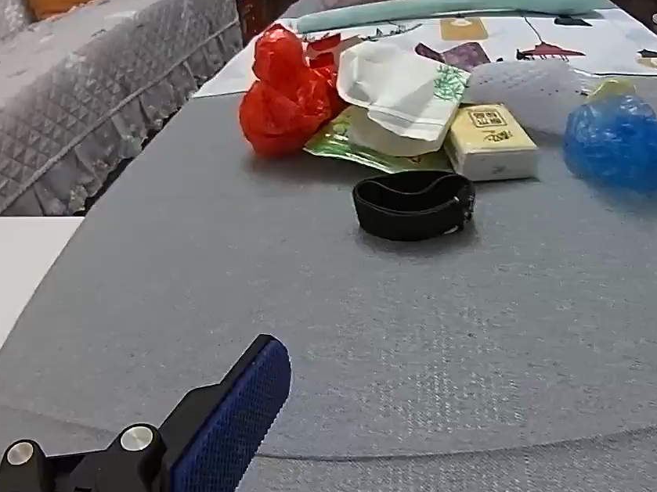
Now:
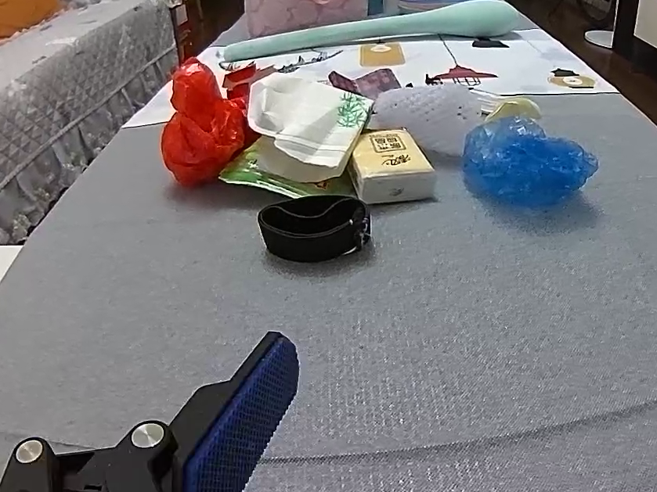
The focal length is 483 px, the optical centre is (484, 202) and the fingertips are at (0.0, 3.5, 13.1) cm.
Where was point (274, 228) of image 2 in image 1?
[372, 204]
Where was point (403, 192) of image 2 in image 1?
[505, 169]
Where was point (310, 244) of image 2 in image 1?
[411, 222]
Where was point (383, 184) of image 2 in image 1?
[485, 160]
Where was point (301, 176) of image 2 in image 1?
[396, 150]
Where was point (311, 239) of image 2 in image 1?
[413, 217]
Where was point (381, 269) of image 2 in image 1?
[487, 252]
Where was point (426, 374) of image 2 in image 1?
[541, 366]
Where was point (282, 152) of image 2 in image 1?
[375, 123]
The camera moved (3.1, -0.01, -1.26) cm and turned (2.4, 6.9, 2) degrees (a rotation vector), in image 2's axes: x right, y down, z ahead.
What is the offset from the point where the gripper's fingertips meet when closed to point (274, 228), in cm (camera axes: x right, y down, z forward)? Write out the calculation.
Match in image 1: (372, 204)
Lens distortion: too large to triangulate
Depth by eye: about 26.8 cm
Right of the camera: about -12.5 cm
Down from the camera: about 1.5 cm
From the fingertips = (right, down, depth) - fingertips = (-12.5, 1.5, 26.8) - (0.0, 3.5, 13.1) = (-12.5, -2.0, 13.7) cm
Between the fingers? no
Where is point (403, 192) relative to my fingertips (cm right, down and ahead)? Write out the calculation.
Match in image 1: (505, 169)
Lens distortion: small
Without the rotation = (505, 169) rotated by (-2.4, -6.9, -2) degrees = (446, 190)
Disparity in x = 446 - 403 = 43 px
Pixels from centre = 446 - 484 = -38 px
Depth = (focal length * move right - pixels from centre * move ahead) / disparity = (483 * 3.1 - (-38) * (-1.26)) / 43 = (1497.3 - 47.88) / 43 = 1449.42 / 43 = 33.7 cm
Right of the camera = (x - centre x) * depth / focal length = (403 - 484) * 33.7 / 483 = -5.7 cm
Down from the camera = (y - centre y) * depth / focal length = (192 - 202) * 33.7 / 483 = -0.7 cm
From the fingertips = (right, down, depth) - fingertips = (-5.7, -0.7, 33.7) - (0.0, 3.5, 13.1) = (-5.7, -4.2, 20.6) cm
Between the fingers? no
